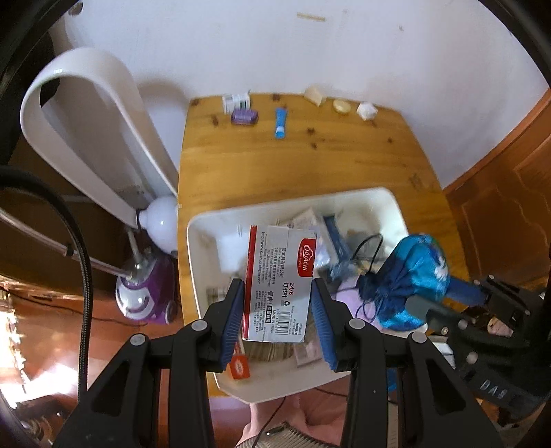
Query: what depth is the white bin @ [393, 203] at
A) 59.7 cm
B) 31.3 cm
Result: B
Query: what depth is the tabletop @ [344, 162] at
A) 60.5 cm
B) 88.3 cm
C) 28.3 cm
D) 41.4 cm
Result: D
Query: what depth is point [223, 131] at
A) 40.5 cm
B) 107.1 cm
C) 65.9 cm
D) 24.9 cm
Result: A
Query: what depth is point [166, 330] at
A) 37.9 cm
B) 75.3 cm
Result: B
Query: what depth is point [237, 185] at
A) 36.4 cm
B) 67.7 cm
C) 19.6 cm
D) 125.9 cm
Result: A
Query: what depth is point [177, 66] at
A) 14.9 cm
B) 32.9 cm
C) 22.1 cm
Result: B
